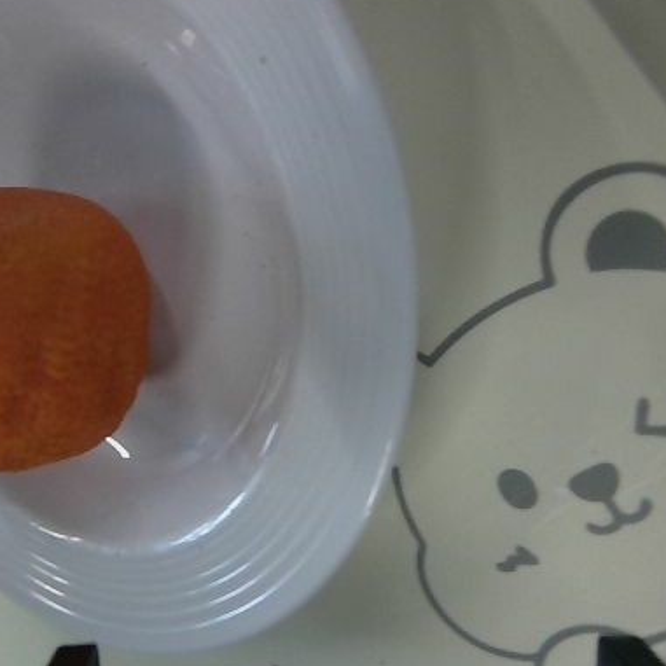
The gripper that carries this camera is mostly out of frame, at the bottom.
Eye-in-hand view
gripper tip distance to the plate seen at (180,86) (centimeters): 14.5
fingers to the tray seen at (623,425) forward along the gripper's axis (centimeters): 2.2
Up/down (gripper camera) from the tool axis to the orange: up
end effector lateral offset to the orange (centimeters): left: 8.0
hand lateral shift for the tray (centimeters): right: 6.2
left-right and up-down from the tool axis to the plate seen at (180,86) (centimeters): left: 3.9, then up: 12.4
